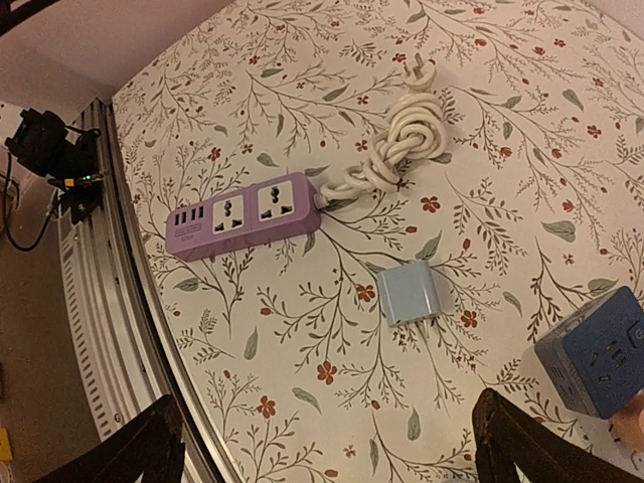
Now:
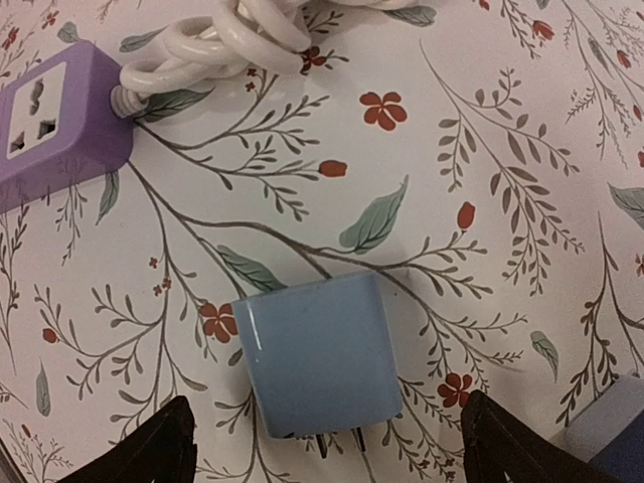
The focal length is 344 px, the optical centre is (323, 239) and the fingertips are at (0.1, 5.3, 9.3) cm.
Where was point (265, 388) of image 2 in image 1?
[389, 302]
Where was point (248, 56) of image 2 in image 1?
[378, 187]
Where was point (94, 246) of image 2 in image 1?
[301, 265]
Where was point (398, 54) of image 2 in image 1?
[436, 179]
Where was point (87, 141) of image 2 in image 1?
[308, 217]
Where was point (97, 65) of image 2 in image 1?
[308, 184]
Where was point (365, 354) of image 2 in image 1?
[425, 286]
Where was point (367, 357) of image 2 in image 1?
[426, 290]
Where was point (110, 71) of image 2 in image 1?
[311, 187]
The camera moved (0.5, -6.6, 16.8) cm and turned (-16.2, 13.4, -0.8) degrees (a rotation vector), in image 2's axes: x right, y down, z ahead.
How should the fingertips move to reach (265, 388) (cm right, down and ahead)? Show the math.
In image 1: (389, 302)
Lens distortion: small
With the camera's turn undone = (389, 302) rotated by (16.2, -13.4, 0.8) degrees = (307, 204)
Parallax in y = 204 - 388 = -184 px
Pixels from centre = 204 - 239 = -35 px
Depth = (focal length · move down - pixels from centre · move ahead) / parallax = (344 · (-6.6) - (-35) · 16.8) / (-184) = (-2270.4 - (-588)) / (-184) = -1682.4 / (-184) = 9.1 cm
Right of the camera ≈ -1.7 cm
Down from the camera ≈ 4.3 cm
Offset = (right, down, depth) - fingertips = (-1.7, 4.3, 9.1) - (0.1, 5.3, 9.3) = (-1.8, -1.0, -0.2) cm
Is that point where the fingertips would close? maybe
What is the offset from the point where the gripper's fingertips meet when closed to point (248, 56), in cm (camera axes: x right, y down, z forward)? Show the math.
In image 1: (378, 187)
Lens distortion: too large to triangulate
Depth ≈ 8.8 cm
Right of the camera ≈ -2.2 cm
Down from the camera ≈ -5.3 cm
Offset = (right, down, depth) - fingertips = (-2.2, -5.3, 8.8) - (0.1, 5.3, 9.3) = (-2.3, -10.6, -0.5) cm
Is that point where the fingertips would close? no
